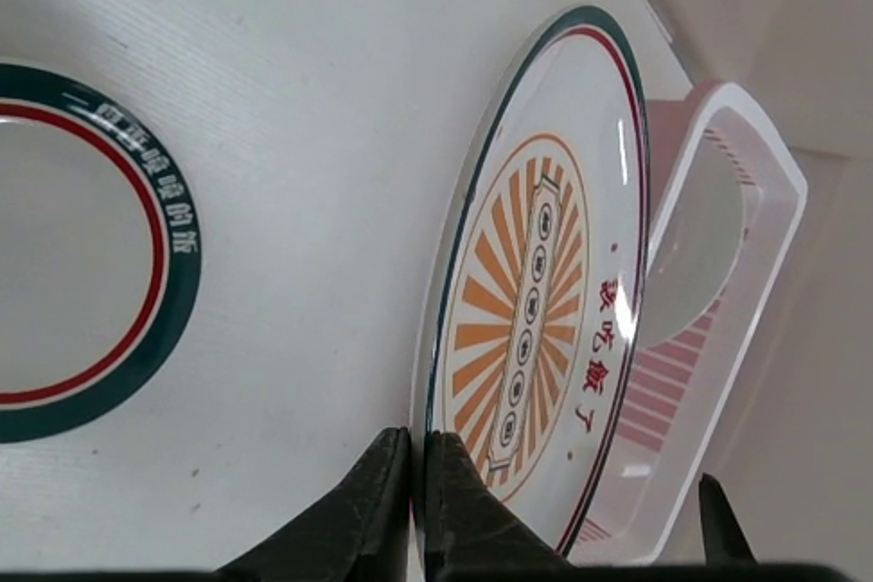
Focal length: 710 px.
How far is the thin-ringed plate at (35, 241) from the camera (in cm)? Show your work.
True size ≈ 17.4 cm
Edges: (33, 67), (33, 437)
Size in the image = 437 - 67 = 370 px
Depth = focal length * true size / size in the image = 710 * 17.4 / 370 = 33.4 cm
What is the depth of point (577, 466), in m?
0.27
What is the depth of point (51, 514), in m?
0.39
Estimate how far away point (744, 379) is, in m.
0.86
